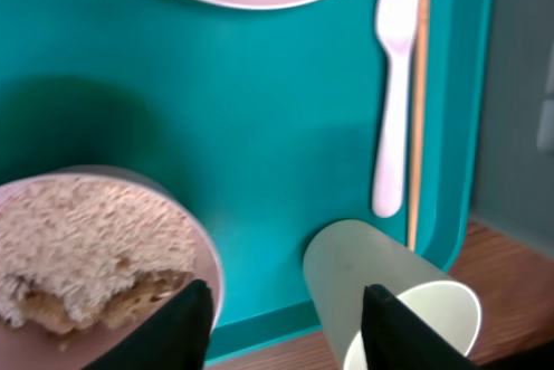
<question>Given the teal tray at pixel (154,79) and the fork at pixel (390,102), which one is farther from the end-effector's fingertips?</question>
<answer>fork</answer>
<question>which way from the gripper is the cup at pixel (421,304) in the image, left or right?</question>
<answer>right</answer>
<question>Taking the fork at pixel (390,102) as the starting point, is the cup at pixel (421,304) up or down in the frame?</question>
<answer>down</answer>
